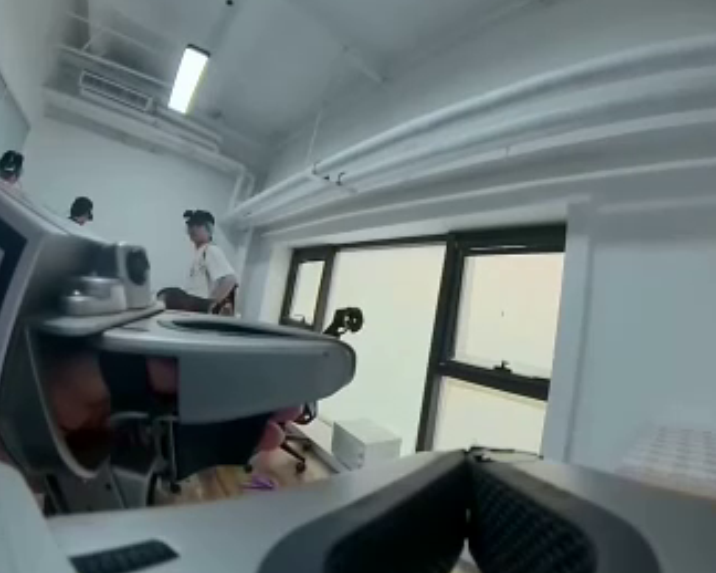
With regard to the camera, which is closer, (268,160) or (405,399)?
(405,399)

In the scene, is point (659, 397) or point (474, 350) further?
point (474, 350)

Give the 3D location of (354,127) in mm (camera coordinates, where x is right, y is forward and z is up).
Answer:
(-82, 2867, 1408)

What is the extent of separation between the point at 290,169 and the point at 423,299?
2.484 m

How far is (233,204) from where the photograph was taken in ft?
14.987

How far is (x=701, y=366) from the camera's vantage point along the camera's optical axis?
2.405ft

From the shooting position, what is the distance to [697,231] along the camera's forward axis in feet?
2.602

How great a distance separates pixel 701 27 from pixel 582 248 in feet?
3.867

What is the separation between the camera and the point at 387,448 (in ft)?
7.255

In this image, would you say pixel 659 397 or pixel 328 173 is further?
pixel 328 173

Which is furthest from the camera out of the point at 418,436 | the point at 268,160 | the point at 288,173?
the point at 268,160

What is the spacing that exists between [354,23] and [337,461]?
3.341 metres

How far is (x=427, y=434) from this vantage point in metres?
2.063

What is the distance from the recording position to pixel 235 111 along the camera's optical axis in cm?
399.1

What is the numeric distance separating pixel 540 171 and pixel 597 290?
0.685 metres

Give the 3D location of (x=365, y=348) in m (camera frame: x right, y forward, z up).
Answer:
(0.055, 2.890, -0.530)

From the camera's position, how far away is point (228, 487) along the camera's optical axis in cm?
193.8

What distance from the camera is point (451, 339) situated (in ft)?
6.843

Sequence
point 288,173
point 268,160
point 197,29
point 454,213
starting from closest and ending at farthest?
point 454,213, point 197,29, point 288,173, point 268,160

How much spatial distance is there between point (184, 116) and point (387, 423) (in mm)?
4296

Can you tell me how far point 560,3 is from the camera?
1.310 m

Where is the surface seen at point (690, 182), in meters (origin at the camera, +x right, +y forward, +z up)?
(1.232, 0.819, 0.413)

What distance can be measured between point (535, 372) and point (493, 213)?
0.902m
